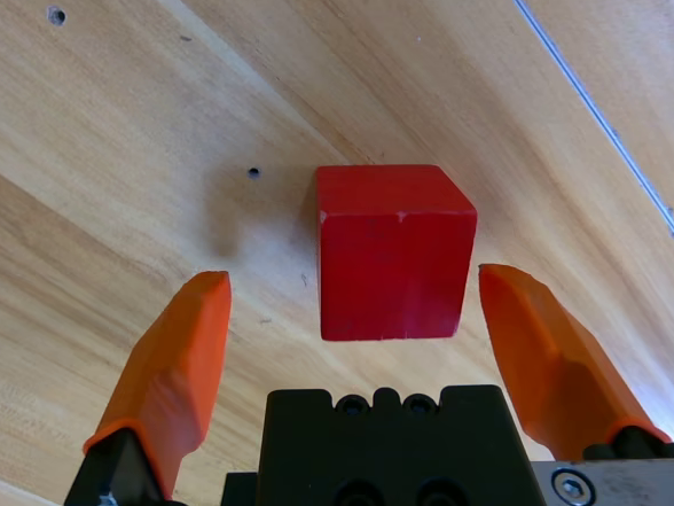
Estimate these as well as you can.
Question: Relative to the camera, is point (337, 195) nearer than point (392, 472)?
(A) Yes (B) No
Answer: (B) No

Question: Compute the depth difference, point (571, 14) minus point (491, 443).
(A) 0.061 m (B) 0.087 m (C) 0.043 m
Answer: (A) 0.061 m

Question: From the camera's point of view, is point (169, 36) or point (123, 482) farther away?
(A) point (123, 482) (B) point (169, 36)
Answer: (B) point (169, 36)

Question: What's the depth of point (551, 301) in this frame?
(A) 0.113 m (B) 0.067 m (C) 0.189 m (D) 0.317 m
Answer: (A) 0.113 m

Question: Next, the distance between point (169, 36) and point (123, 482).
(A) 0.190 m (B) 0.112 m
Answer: (B) 0.112 m

